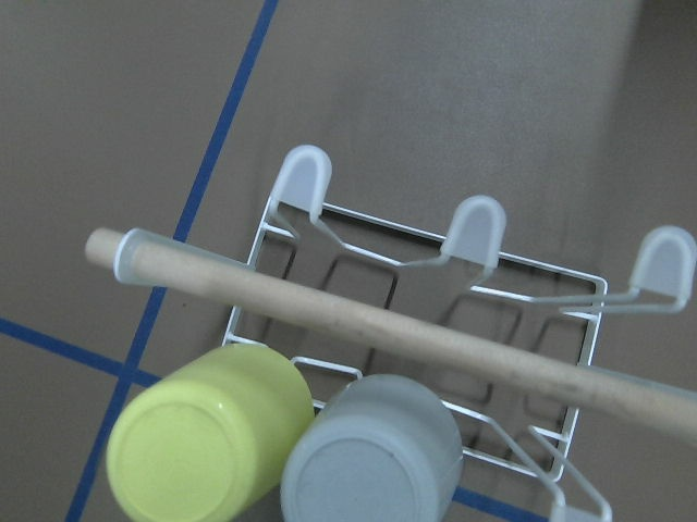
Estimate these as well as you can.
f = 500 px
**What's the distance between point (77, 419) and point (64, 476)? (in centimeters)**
Just about 3.9cm.

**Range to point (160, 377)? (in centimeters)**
That's 34.5cm.

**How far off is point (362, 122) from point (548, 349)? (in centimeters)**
The distance is about 19.9cm.

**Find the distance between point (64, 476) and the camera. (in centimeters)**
I'd say 34.2cm.

